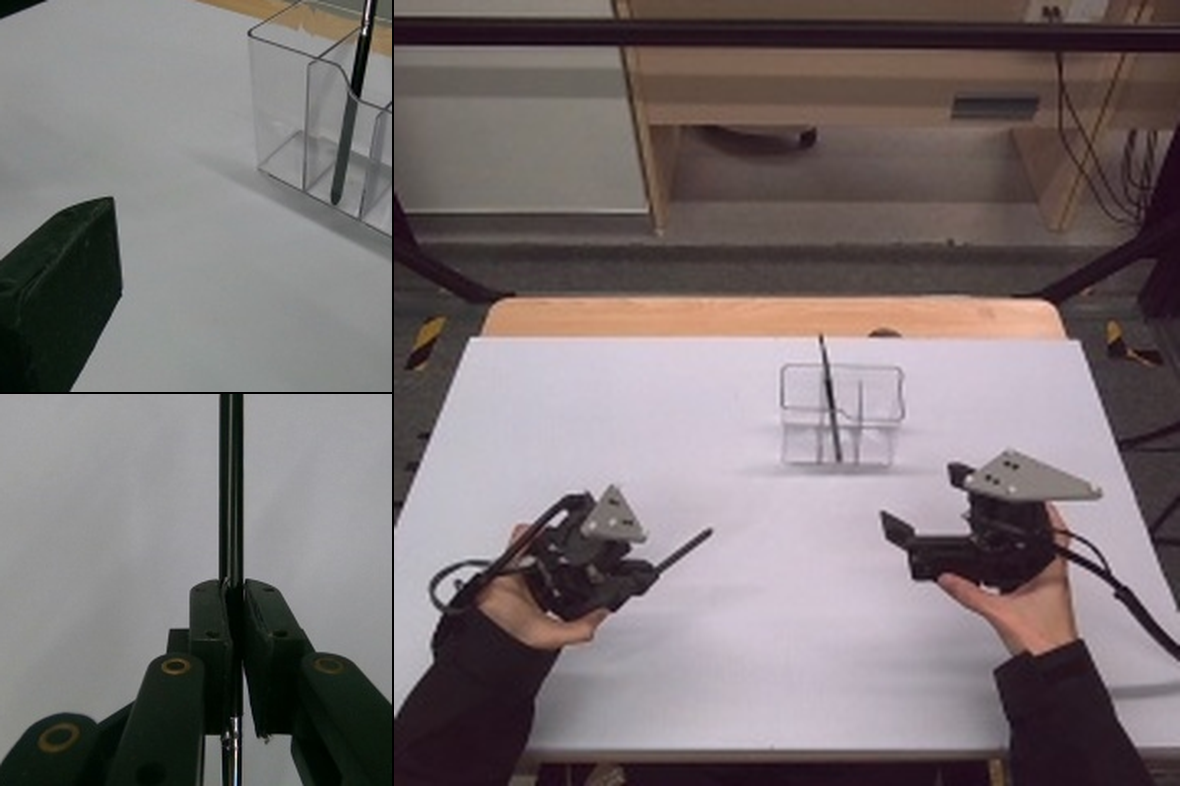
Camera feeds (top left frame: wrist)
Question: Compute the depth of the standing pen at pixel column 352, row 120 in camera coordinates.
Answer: It's about 21.8 cm away.

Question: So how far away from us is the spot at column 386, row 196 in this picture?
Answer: Its depth is about 23.2 cm.

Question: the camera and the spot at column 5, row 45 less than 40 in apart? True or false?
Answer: true

